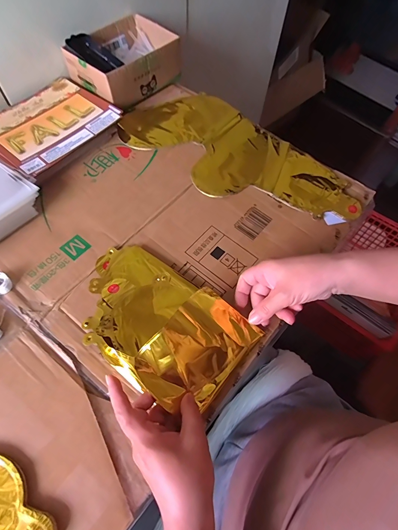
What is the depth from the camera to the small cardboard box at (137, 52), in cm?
56.0
